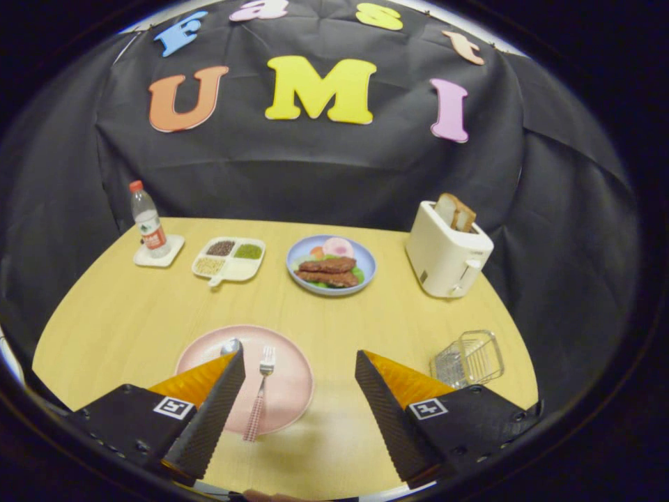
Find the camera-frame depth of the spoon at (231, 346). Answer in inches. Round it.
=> 11 in
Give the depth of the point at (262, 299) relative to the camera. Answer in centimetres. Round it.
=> 41 cm
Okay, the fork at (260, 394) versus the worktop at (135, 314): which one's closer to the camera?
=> the fork
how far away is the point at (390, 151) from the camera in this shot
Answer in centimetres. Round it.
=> 67 cm
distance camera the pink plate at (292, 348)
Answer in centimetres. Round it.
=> 30 cm
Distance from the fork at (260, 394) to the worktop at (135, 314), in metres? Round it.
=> 0.30 m
